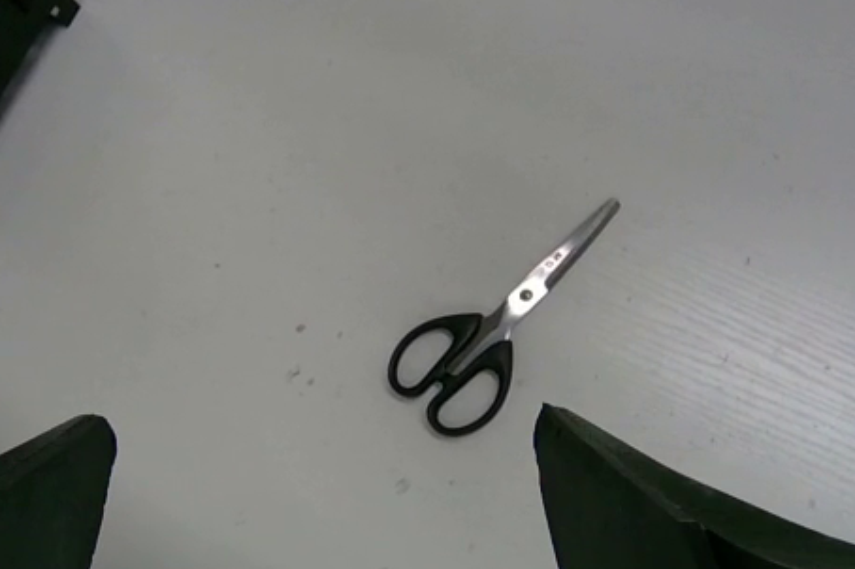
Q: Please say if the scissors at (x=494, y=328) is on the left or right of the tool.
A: To bring the tool in line with the scissors at (x=494, y=328), nudge it right.
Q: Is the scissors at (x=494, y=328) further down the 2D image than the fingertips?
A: No.
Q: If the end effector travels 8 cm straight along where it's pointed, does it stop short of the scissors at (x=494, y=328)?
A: Yes.
